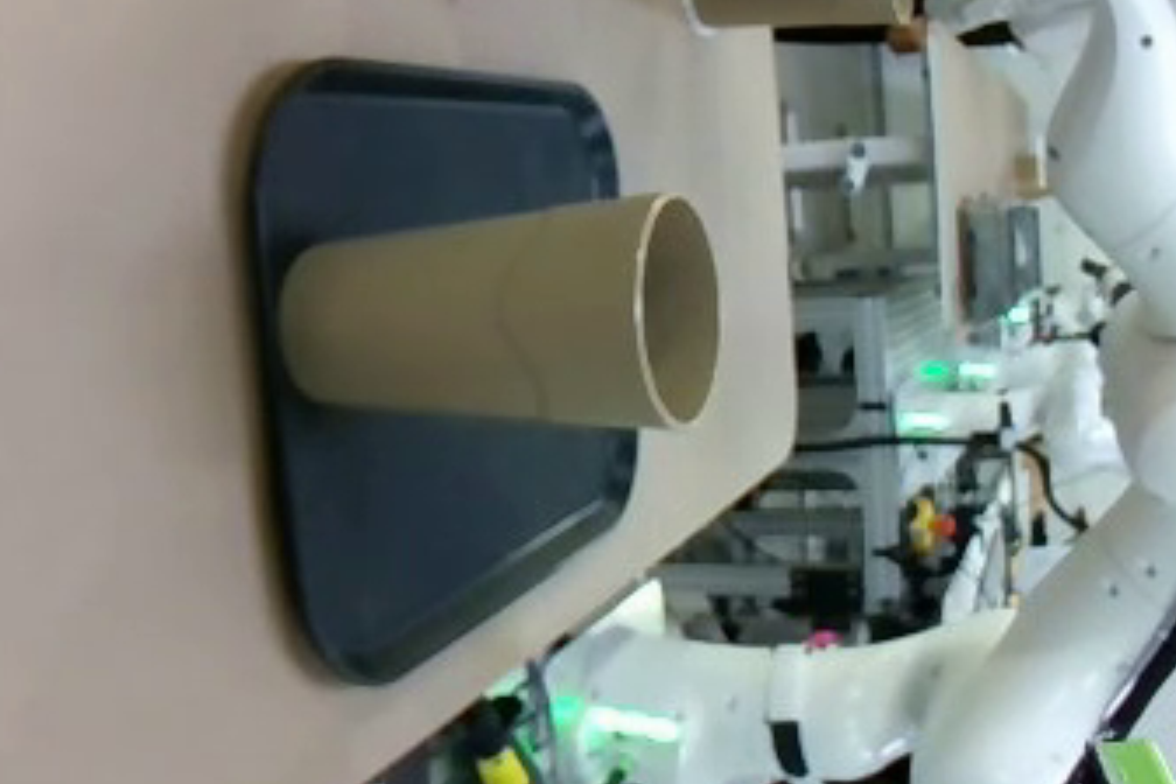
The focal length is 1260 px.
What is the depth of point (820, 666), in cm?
103.1
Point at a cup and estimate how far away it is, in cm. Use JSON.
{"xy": [572, 313], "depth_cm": 42.2}
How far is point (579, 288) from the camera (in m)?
0.421
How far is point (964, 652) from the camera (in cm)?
97.6
